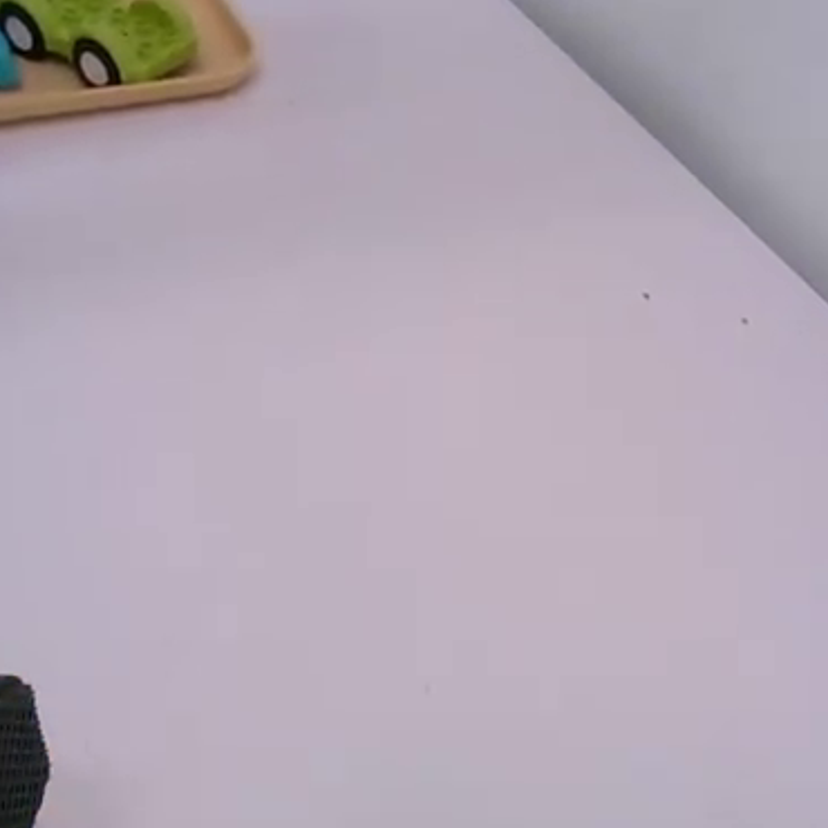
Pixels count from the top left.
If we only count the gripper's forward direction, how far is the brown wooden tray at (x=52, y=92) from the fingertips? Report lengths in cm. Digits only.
38.0
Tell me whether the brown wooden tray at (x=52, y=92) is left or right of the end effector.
left
